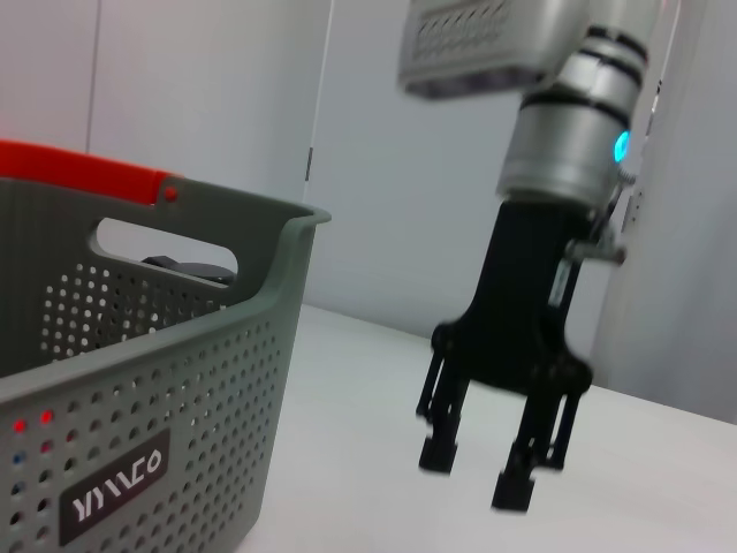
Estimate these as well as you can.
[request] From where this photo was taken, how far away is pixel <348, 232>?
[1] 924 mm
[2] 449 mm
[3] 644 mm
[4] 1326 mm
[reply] 1
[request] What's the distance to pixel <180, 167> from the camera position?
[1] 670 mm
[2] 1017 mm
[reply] 1
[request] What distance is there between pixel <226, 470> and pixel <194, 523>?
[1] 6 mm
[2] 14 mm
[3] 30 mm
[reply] 3
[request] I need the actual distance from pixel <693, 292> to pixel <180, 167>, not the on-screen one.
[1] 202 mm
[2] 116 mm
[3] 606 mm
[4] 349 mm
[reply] 3
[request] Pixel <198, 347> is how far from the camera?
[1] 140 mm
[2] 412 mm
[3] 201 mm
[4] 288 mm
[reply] 4
